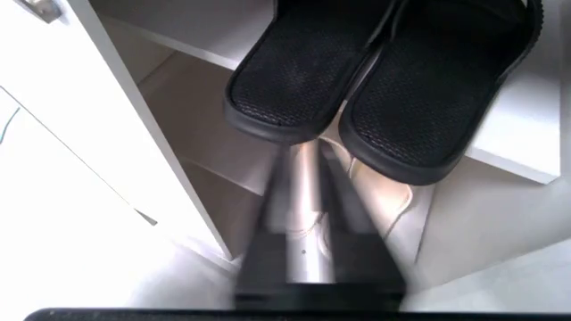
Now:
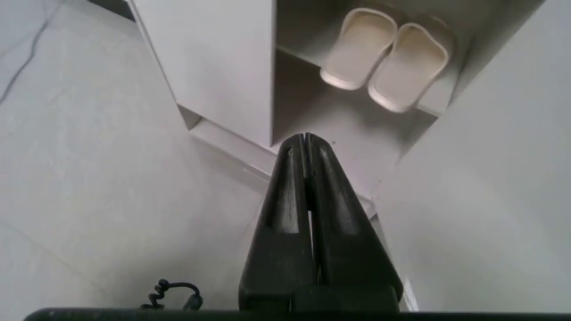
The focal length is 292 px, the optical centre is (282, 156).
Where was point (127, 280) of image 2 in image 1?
out of view
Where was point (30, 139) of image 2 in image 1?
out of view
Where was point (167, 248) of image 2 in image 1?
out of view
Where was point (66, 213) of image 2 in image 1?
out of view
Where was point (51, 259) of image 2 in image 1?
out of view
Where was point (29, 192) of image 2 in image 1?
out of view
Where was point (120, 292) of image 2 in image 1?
out of view
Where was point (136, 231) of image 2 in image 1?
out of view
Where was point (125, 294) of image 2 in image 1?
out of view
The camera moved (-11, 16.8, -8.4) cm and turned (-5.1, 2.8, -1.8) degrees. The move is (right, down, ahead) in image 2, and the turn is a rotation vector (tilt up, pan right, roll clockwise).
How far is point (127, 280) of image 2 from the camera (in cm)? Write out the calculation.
Same point in image 1: out of view, so can't triangulate
Depth ≈ 72.5 cm
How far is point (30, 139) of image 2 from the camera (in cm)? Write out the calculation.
Same point in image 1: out of view, so can't triangulate
Depth ≈ 89.7 cm
